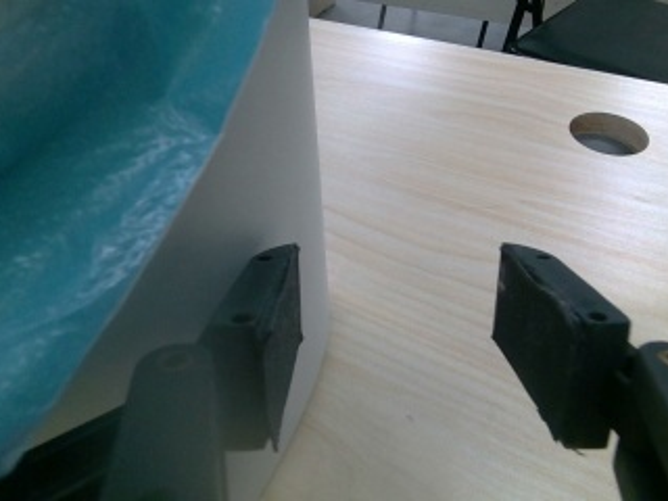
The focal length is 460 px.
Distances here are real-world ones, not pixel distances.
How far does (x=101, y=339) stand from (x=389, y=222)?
0.635 ft

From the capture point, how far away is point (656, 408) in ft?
0.19

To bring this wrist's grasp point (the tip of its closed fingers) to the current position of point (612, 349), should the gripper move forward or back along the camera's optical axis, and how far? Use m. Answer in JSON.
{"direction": "back", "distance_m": 0.042}

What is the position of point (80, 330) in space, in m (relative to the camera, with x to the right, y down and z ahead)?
(-0.034, 0.011, 0.064)

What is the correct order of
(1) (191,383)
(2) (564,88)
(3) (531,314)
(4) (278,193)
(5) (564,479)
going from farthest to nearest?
(2) (564,88) > (5) (564,479) > (4) (278,193) > (3) (531,314) > (1) (191,383)

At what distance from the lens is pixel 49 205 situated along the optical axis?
2.76 inches

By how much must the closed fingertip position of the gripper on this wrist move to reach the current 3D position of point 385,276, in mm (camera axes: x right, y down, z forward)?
(10, 7, 115)

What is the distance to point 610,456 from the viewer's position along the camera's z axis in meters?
0.16

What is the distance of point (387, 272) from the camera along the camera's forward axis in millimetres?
228

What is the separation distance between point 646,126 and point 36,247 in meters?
0.35

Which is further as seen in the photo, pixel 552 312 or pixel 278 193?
pixel 278 193

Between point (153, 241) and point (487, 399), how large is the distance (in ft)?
0.51

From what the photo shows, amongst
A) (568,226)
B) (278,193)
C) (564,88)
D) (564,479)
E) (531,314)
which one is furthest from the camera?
(564,88)

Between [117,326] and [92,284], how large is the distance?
0.041ft

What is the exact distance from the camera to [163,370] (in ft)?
0.21

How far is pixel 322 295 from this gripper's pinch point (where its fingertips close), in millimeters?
81

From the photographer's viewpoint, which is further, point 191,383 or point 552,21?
point 552,21

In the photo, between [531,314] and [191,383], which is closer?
[191,383]

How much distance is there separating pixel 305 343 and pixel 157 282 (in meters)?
0.10

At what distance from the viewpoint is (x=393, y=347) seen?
201 millimetres

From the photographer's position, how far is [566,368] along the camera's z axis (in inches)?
2.88

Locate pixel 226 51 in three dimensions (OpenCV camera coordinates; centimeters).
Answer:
(-1.9, -3.5, 8.0)

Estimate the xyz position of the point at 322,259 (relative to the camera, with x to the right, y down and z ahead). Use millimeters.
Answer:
(-4, 4, 181)

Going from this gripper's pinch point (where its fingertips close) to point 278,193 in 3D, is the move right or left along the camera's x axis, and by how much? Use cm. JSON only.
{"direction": "left", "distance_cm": 2.9}

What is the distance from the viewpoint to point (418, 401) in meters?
0.18

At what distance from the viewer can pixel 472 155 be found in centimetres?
28.5

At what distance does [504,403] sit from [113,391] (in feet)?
0.50
